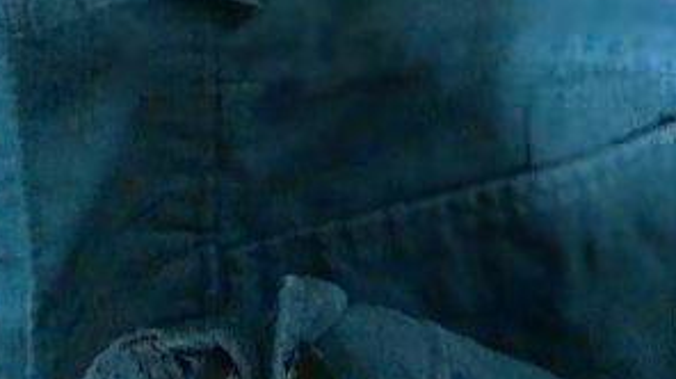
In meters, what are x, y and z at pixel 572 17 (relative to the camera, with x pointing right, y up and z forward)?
(0.064, 0.048, 0.209)

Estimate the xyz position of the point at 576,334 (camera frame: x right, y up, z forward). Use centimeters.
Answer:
(6.8, -4.1, 22.4)

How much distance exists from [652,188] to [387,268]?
0.091 meters

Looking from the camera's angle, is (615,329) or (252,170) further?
(615,329)

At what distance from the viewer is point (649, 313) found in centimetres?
23.7

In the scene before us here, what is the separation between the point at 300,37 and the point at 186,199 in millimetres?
47

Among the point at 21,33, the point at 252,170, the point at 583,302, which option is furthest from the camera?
the point at 583,302

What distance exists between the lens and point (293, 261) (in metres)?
0.180

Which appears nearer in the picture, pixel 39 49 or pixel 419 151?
pixel 39 49

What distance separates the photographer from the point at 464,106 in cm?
20.0

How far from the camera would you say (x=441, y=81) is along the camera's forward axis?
0.196 meters

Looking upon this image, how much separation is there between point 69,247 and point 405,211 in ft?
0.279

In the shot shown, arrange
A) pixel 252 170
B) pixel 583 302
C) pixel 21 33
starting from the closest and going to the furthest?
pixel 21 33 → pixel 252 170 → pixel 583 302

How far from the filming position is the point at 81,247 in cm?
15.5

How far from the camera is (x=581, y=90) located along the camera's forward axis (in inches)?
8.52

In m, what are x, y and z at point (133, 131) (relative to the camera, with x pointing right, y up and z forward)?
(-0.045, 0.013, 0.160)

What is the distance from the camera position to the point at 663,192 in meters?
0.234

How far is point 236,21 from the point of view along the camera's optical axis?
169mm

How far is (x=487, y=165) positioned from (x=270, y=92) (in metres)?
0.066

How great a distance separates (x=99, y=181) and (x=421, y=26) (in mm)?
89

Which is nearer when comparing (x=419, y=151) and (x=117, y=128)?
(x=117, y=128)

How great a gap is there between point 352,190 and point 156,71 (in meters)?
0.058

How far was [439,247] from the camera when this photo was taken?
0.660 ft
